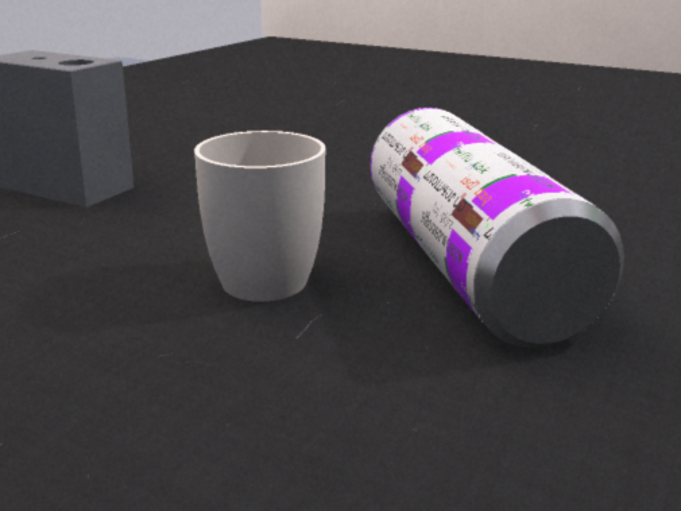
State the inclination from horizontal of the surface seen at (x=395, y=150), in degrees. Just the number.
57

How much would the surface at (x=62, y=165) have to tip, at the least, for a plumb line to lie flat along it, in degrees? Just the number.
0

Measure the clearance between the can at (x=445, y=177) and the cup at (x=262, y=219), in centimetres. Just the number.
3

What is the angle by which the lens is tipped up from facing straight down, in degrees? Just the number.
65

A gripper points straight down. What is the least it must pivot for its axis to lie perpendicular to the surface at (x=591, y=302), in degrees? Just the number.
90

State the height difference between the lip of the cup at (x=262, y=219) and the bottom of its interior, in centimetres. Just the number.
5

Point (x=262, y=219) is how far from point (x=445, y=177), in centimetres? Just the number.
7

